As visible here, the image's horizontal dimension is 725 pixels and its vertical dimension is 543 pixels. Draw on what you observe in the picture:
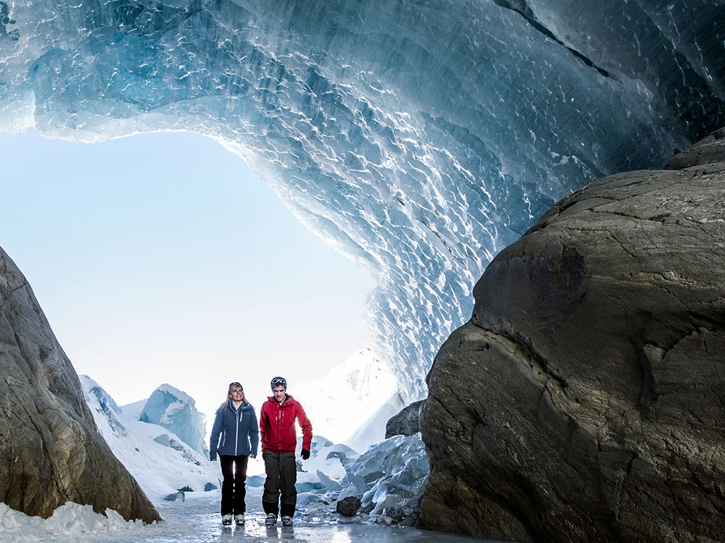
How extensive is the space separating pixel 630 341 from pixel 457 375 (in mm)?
1496

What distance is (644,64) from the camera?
9.33m

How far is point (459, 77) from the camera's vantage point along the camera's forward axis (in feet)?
35.2

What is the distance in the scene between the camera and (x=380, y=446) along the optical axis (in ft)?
44.6

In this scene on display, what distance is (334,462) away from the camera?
76.9 ft

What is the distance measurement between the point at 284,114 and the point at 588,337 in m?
9.35

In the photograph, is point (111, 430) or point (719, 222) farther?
point (111, 430)

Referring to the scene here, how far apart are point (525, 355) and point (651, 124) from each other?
569cm

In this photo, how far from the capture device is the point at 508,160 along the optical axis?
36.9 feet

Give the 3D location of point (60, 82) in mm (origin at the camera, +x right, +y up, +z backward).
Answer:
(-5698, 3540, -11404)

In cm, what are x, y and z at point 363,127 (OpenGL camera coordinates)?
(-8, 272, -1246)

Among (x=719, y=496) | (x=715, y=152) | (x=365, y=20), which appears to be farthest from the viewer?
(x=365, y=20)

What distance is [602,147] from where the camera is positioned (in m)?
10.1

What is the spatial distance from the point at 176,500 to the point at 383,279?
25.7 feet

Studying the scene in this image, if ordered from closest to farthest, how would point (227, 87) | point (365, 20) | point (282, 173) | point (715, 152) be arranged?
1. point (715, 152)
2. point (365, 20)
3. point (227, 87)
4. point (282, 173)

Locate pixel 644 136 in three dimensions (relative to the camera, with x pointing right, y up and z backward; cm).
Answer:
(387, 184, -979)

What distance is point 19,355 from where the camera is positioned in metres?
5.57

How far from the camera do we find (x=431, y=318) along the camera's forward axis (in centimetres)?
1593

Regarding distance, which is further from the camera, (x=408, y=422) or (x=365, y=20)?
(x=408, y=422)

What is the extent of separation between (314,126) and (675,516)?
10.2 m

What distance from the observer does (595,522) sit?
4562 millimetres

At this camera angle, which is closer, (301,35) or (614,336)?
(614,336)

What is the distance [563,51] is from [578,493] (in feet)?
22.6
